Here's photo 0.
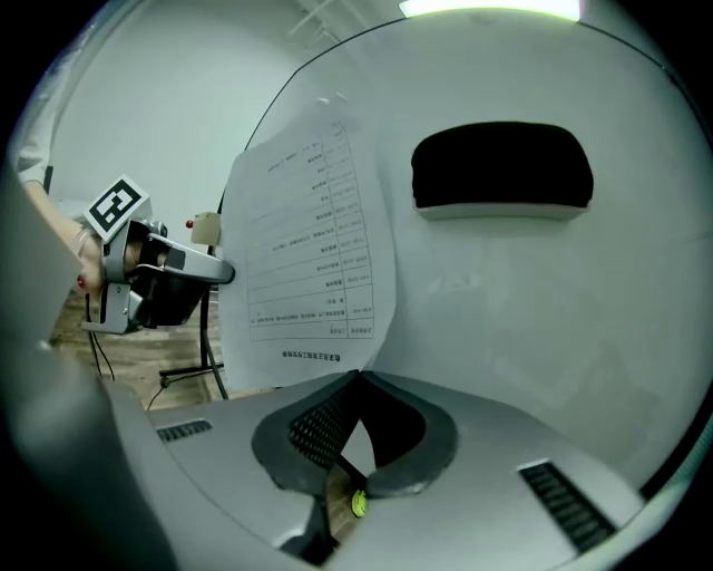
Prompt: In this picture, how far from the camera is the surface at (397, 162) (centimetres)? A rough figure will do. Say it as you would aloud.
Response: Twelve centimetres

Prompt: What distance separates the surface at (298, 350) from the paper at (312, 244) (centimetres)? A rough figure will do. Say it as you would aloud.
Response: Ten centimetres

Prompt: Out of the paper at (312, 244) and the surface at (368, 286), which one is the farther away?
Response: The paper at (312, 244)

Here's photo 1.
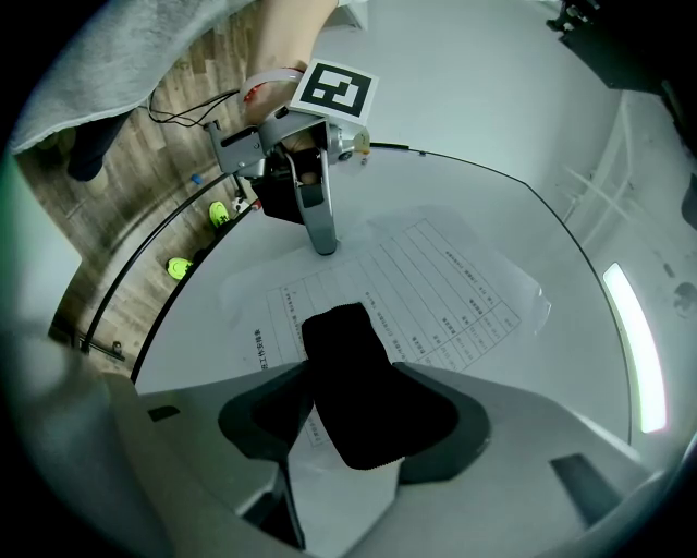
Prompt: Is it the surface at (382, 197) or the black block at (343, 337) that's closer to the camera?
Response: The black block at (343, 337)

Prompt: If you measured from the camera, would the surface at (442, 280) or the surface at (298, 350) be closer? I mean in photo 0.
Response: The surface at (442, 280)

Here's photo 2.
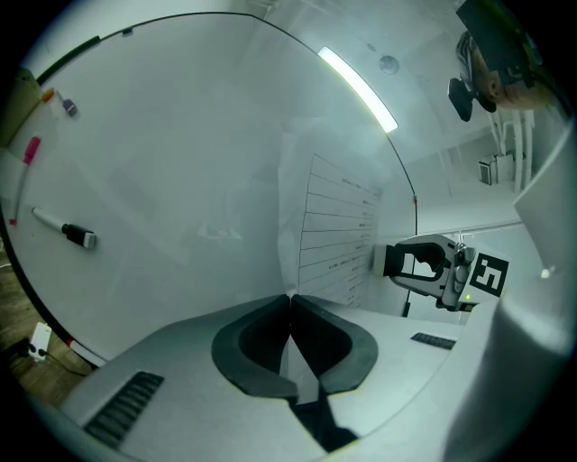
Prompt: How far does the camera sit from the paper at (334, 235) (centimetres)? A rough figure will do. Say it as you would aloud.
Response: Seventeen centimetres

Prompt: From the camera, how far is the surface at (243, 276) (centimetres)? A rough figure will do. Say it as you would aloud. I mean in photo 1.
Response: Twenty centimetres

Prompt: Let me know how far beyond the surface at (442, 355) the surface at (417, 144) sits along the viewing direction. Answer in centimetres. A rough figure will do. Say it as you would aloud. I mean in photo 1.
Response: Forty-six centimetres

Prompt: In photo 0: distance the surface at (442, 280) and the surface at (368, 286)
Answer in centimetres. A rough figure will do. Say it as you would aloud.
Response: Five centimetres

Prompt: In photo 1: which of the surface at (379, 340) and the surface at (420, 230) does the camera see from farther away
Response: The surface at (420, 230)

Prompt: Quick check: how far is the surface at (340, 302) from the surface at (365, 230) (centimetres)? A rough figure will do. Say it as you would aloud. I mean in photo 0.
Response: Six centimetres

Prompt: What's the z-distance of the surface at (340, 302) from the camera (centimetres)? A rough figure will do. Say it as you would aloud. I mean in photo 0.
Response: Fourteen centimetres

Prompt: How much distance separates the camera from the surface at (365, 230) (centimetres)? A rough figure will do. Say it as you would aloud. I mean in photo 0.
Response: Thirteen centimetres

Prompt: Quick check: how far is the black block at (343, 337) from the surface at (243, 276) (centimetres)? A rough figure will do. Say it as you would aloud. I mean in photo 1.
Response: Seventeen centimetres

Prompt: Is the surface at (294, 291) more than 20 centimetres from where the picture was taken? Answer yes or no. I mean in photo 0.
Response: No

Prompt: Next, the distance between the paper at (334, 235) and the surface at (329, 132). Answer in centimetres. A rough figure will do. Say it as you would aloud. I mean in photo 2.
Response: Seventeen centimetres

